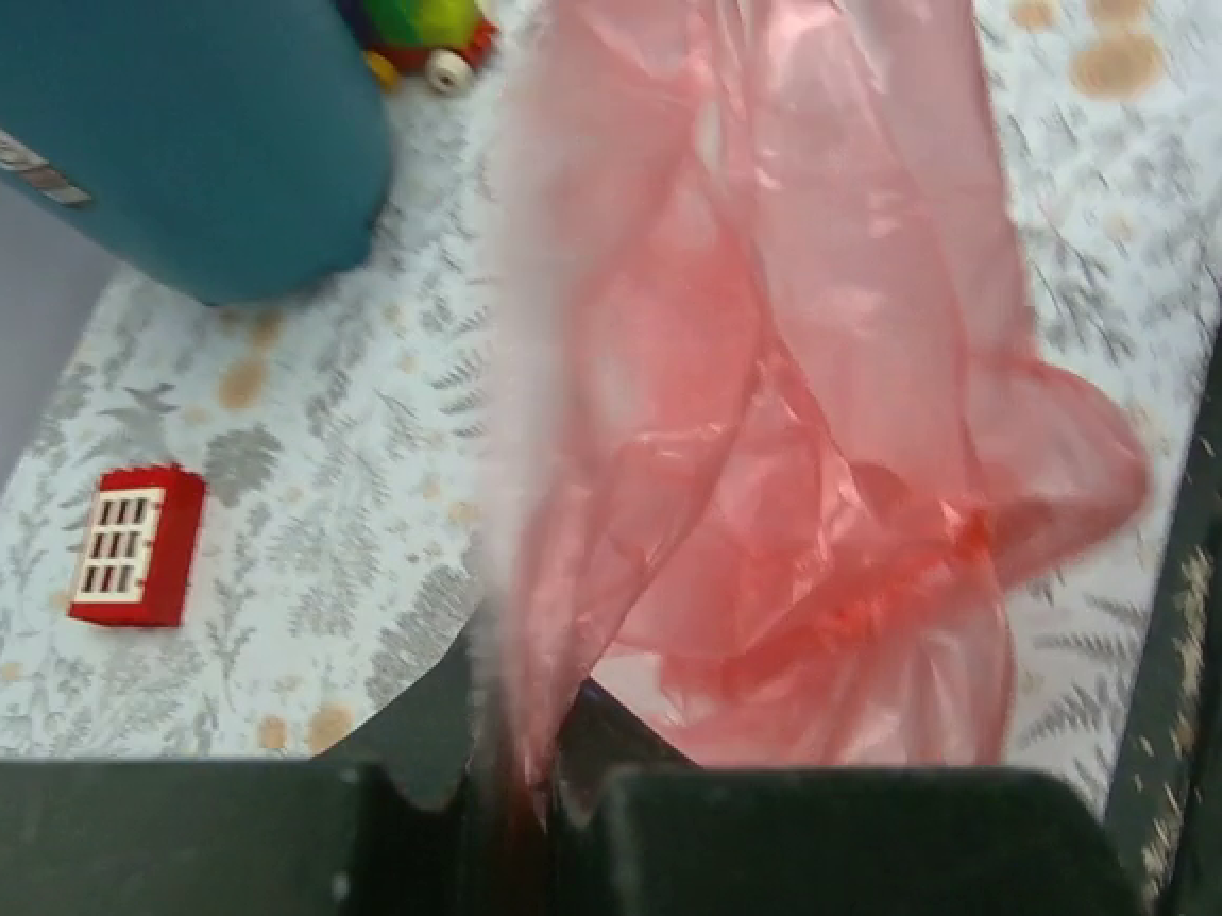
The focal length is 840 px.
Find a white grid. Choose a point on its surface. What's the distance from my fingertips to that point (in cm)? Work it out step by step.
Where the fingertips would meet: pixel (517, 618), depth ≈ 14.9 cm
White grid: pixel (124, 519), depth ≈ 52.0 cm
Ahead = object depth - fingertip depth = 52.0 - 14.9 = 37.1 cm
Right of the fingertips ≈ -25.0 cm
Down from the fingertips ≈ -1.7 cm
Distance = √(ahead² + right² + down²) = √(37.1² + (-25.0)² + (-1.7)²) = 44.8 cm
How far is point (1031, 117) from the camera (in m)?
0.424
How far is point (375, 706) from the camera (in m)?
0.454
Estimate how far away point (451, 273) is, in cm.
53.0
